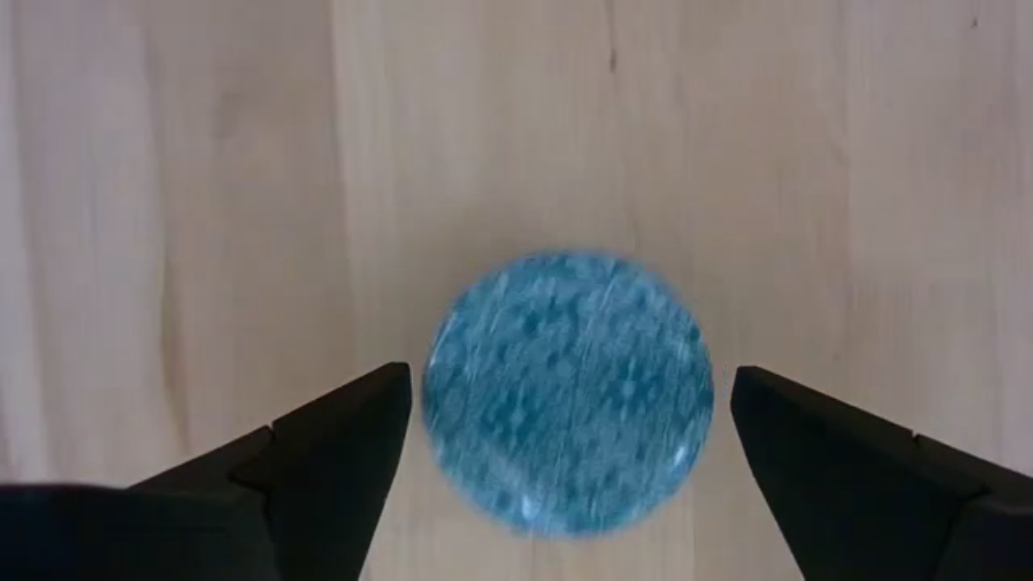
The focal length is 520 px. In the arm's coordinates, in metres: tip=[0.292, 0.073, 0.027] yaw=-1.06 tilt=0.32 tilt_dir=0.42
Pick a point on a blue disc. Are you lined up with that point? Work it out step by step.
Blue disc: pixel (568, 384)
Where the gripper would land: (569, 387)
Gap right in the picture ~ 0.000 m
Gap up in the picture ~ 0.001 m
Picture right, in the arm's axes = (cos(yaw), sin(yaw)) = (cos(-1.06), sin(-1.06)) = (0.489, -0.872)
Picture up, in the arm's axes = (-sin(yaw), cos(yaw)) = (0.872, 0.489)
Move = gap right * picture right + gap up * picture up = 0.000 * (0.489, -0.872) + 0.001 * (0.872, 0.489) = (0.001, 0.000) m
New position = tip + move = (0.292, 0.073) + (0.001, 0.000) = (0.293, 0.073) m
Length of the move = sqrt(0.001**2 + 0.000**2) = 0.001 m
Lined up (within 0.02 m)? 0.001 < 0.02, so yes
